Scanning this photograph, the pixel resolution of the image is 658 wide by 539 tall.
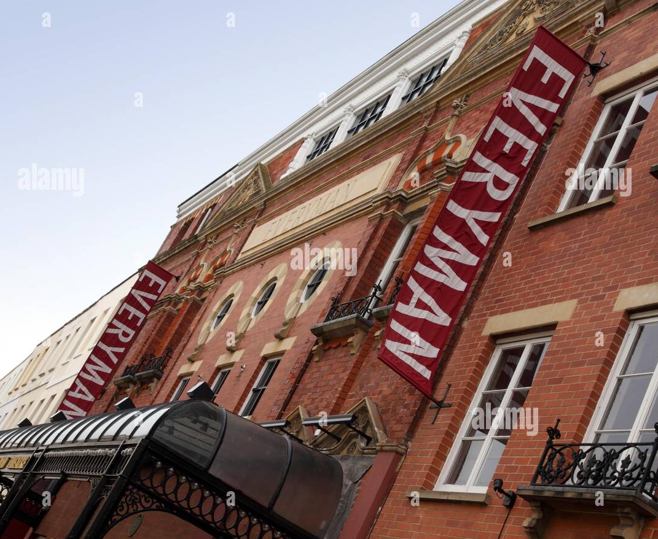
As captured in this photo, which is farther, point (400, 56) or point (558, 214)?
point (400, 56)

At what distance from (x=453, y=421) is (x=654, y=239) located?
11.0ft

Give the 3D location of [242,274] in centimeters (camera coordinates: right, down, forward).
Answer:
(-255, 15, 2199)

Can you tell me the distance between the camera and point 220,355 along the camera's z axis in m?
19.6

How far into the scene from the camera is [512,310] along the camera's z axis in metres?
9.97

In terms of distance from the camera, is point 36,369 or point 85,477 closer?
point 85,477

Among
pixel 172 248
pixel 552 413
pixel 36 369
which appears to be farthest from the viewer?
pixel 36 369

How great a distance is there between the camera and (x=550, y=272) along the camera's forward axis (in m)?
9.73

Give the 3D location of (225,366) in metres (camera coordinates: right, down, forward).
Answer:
(-2.64, 2.49, 19.02)

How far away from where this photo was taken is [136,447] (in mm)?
9327

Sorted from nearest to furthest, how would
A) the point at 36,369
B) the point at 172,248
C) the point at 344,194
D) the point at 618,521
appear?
the point at 618,521
the point at 344,194
the point at 172,248
the point at 36,369

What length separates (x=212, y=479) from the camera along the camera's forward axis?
9766 millimetres

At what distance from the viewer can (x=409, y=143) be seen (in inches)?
657

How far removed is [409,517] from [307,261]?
9449 mm

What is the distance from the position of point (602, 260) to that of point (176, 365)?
52.1ft

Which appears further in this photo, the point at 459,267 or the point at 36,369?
the point at 36,369

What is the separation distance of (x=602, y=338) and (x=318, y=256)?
9.99 m

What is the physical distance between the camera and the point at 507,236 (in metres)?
11.0

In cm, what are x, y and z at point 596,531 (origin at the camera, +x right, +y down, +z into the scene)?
(246, 242, 685)

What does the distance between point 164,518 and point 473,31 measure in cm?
1334

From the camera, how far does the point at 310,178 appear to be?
69.4 feet

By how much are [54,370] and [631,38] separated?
35708mm

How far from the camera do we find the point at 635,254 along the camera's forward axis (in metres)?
8.61
